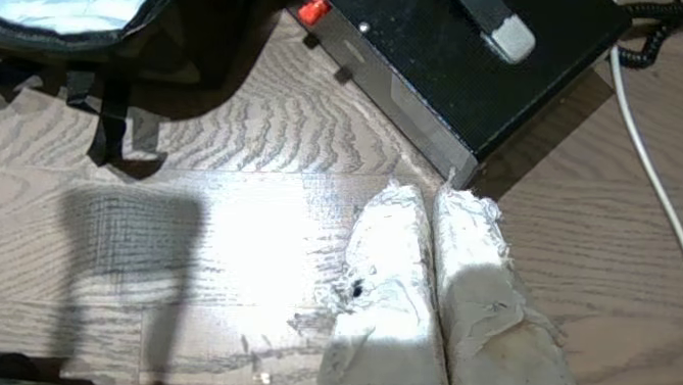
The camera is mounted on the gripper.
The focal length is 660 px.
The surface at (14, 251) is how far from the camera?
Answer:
0.660 m
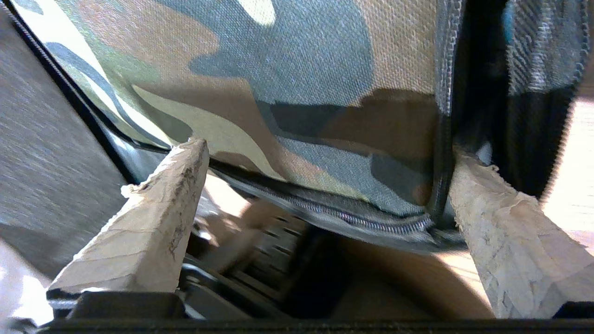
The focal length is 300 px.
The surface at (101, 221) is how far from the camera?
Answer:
0.656 m
